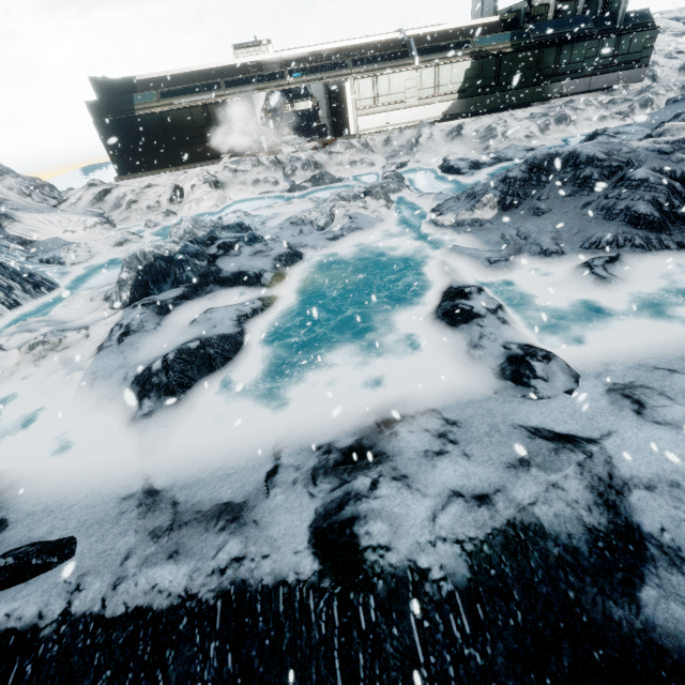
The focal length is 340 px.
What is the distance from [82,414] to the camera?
17.9 feet

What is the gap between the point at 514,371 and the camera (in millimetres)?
4664

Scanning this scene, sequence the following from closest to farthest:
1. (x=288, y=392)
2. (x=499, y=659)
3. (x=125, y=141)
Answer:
(x=499, y=659)
(x=288, y=392)
(x=125, y=141)

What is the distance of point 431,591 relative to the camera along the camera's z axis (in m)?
2.61

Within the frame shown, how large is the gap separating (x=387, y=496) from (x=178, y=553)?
203cm

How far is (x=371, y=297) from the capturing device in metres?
7.55

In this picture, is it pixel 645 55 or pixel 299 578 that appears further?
pixel 645 55

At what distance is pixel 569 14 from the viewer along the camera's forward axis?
20359 mm

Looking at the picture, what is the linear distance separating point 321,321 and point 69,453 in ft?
15.1

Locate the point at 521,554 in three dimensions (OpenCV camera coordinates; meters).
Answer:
(1.41, 1.67, 2.69)

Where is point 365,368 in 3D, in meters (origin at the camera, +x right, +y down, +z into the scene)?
(0.37, 0.42, 5.52)

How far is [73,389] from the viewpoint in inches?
233

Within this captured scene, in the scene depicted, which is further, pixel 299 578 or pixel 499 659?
pixel 299 578

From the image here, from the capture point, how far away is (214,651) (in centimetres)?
266

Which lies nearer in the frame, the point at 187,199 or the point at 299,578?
the point at 299,578

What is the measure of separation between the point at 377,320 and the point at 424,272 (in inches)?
80.0

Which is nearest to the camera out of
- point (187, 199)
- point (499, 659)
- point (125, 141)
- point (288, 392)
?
point (499, 659)

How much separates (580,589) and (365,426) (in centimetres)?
245

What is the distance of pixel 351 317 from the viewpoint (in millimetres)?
7012

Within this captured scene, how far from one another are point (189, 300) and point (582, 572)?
803 centimetres

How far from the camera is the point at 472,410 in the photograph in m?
4.22

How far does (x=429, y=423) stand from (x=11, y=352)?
323 inches

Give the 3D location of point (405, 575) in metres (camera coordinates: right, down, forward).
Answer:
(0.49, 1.82, 2.68)
